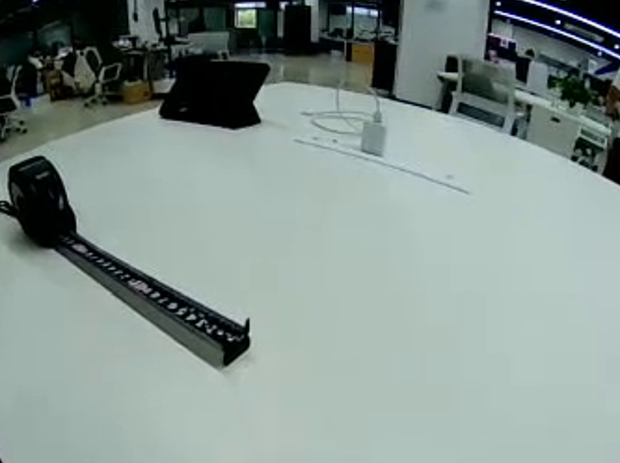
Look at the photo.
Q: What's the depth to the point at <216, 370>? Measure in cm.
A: about 22.9cm
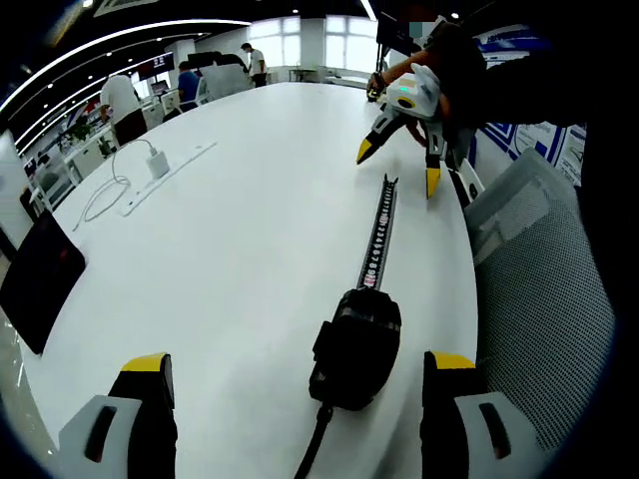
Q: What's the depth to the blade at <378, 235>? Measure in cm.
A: about 25.5cm
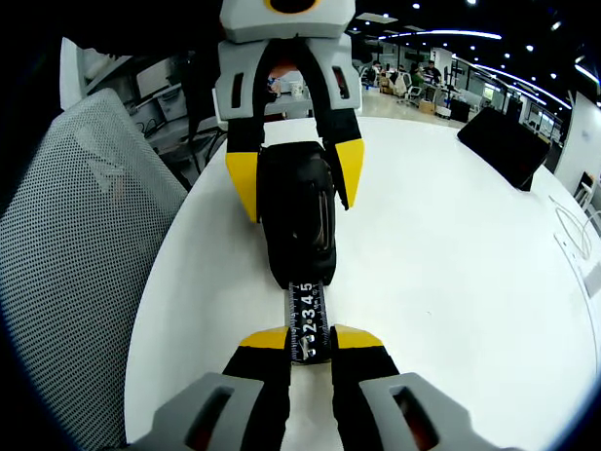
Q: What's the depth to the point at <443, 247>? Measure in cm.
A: about 15.9cm
